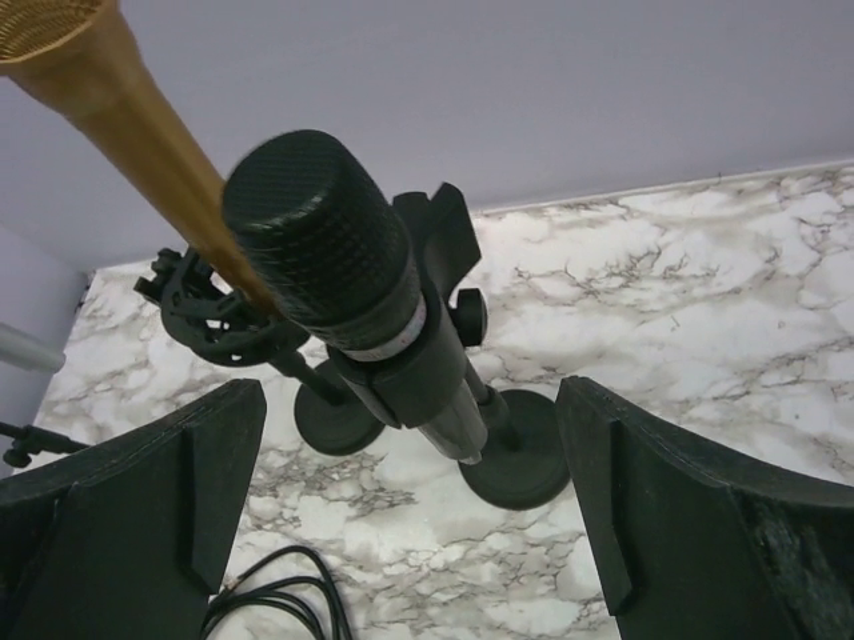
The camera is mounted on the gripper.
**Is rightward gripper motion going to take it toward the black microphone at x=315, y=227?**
no

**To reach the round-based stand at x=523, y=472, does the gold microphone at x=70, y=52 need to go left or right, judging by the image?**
right

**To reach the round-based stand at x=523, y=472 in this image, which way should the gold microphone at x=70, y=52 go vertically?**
down

